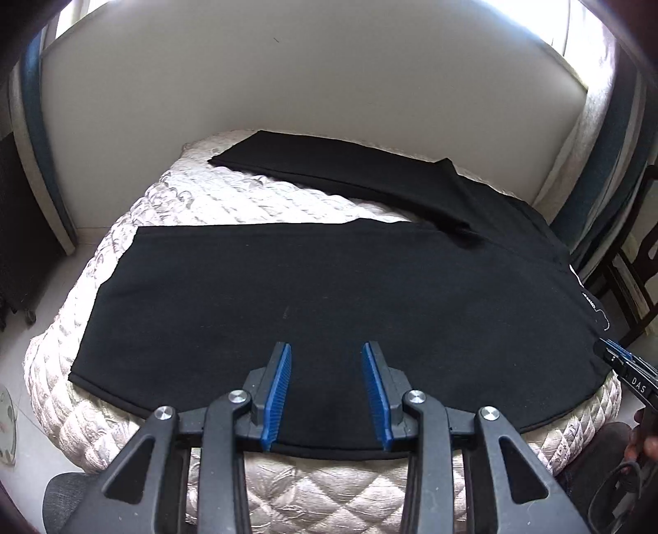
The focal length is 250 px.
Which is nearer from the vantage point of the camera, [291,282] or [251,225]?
[291,282]

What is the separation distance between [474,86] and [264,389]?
69.0 cm

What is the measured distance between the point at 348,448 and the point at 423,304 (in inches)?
4.67

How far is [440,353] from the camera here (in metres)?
0.161

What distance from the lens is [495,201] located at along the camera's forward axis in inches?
13.34

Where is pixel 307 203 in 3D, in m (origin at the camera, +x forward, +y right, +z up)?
(0.259, -0.020, 0.081)

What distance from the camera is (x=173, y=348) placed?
13.8cm

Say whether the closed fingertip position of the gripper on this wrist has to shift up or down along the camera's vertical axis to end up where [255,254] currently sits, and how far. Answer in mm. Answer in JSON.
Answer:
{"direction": "up", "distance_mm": 56}

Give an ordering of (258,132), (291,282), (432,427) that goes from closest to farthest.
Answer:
1. (432,427)
2. (291,282)
3. (258,132)

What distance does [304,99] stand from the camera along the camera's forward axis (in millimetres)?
456

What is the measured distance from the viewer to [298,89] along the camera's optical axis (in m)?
0.439

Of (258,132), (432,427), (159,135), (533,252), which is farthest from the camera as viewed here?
(159,135)

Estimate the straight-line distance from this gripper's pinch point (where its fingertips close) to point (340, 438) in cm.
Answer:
5.3

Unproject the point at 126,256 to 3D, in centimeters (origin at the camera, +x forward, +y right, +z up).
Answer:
(17.8, -18.0, 2.2)

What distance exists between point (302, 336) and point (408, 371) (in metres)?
0.072

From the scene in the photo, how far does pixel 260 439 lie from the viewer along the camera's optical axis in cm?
6.3

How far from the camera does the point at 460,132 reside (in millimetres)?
486

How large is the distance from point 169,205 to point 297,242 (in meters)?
0.159

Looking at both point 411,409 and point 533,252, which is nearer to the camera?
point 411,409

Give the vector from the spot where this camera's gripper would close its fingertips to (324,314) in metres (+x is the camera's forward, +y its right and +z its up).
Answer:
(0.041, -0.001, 0.013)

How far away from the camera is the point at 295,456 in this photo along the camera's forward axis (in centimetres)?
11.3

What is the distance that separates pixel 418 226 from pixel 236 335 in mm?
200

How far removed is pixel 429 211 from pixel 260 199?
0.602 feet

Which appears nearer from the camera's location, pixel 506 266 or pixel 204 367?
pixel 204 367

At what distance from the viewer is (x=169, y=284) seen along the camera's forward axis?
6.58 inches

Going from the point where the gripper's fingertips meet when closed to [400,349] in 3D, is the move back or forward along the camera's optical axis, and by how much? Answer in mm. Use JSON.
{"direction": "forward", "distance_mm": 30}

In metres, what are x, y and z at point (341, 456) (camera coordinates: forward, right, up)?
(0.115, 0.008, -0.095)
